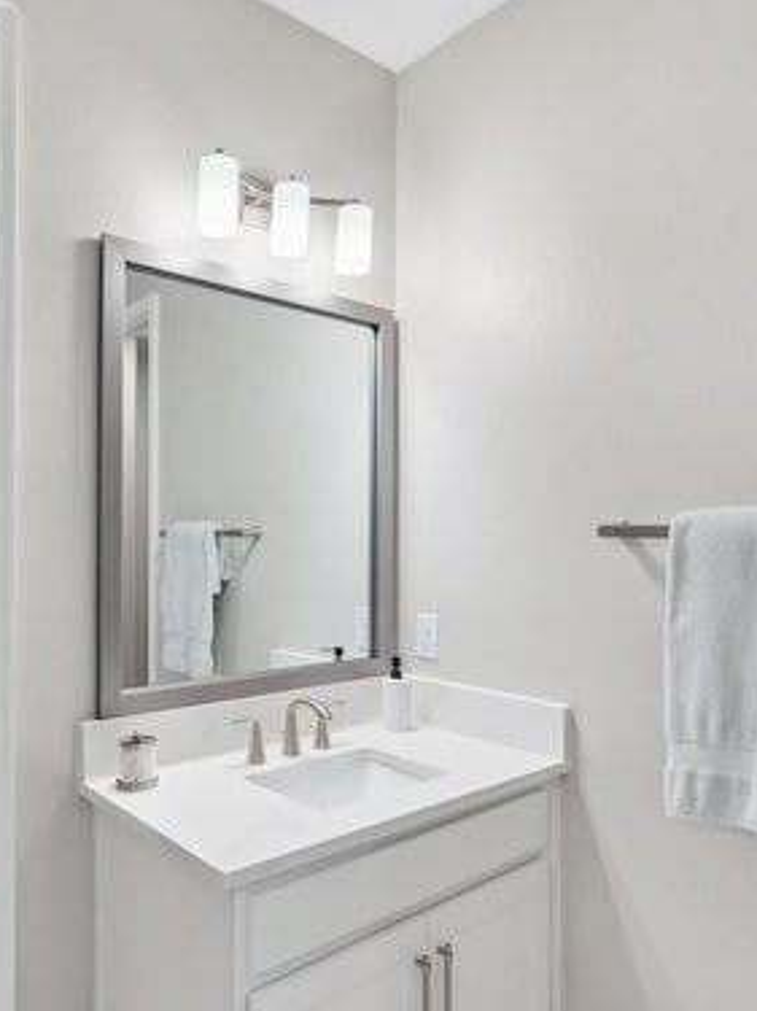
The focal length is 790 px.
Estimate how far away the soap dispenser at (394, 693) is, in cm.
199.0
